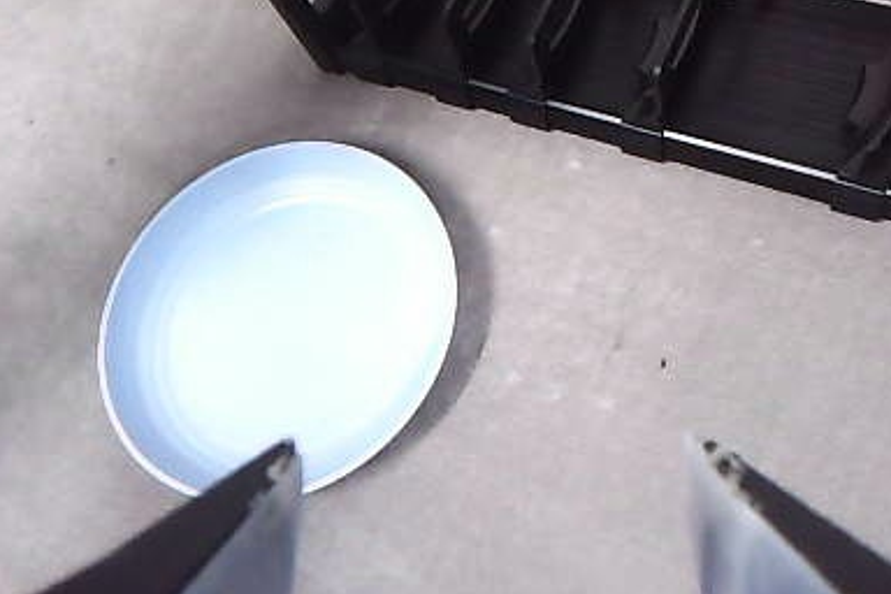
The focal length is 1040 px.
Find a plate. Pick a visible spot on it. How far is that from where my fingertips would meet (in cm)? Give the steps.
Where the fingertips would meet: at (511, 467), depth ≈ 13.4 cm
Plate: at (286, 302), depth ≈ 56.9 cm
Ahead = object depth - fingertip depth = 56.9 - 13.4 = 43.5 cm
Right of the fingertips ≈ -12.3 cm
Down from the fingertips ≈ -0.6 cm
Total distance = √(ahead² + right² + down²) = √(43.5² + (-12.3)² + (-0.6)²) = 45.2 cm
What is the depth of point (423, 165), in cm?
58.7
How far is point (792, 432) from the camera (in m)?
0.480
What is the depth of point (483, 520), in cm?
49.9
